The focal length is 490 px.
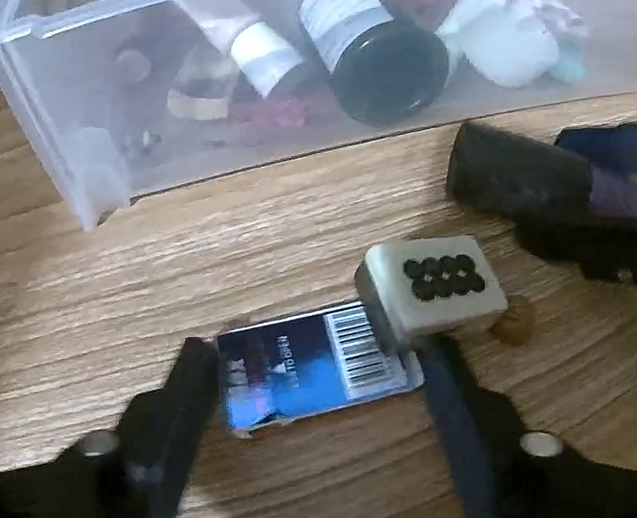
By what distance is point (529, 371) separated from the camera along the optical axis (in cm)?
12.8

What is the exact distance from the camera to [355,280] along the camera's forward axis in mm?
133

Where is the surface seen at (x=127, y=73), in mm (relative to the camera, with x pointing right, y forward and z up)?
(-50, 113, 48)

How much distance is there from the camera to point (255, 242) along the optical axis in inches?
6.00

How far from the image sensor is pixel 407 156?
0.564 ft

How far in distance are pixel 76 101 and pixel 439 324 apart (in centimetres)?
11.0

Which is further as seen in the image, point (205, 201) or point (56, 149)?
point (205, 201)

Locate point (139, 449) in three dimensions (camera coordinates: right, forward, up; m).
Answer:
(-0.032, 0.078, -0.034)

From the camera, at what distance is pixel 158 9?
0.10m

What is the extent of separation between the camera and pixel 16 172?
0.554 feet

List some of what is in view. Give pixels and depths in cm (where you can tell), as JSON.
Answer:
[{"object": "dark bottle", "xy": [378, 56], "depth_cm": 14.0}, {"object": "black cap", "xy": [552, 183], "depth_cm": 13.6}, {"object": "clear plastic bin", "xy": [69, 128]}, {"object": "blue box", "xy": [322, 374], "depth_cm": 12.2}, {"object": "mahjong tile", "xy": [433, 290], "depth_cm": 11.9}]

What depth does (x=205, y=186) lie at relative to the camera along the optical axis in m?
0.16

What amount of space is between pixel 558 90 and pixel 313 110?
110 mm

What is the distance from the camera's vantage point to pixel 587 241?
0.402 feet

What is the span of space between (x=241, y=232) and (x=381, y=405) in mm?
69

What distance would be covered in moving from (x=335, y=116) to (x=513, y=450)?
11.9 cm

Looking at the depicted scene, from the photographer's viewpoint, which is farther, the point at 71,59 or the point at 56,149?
the point at 56,149

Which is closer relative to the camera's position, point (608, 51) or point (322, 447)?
point (322, 447)
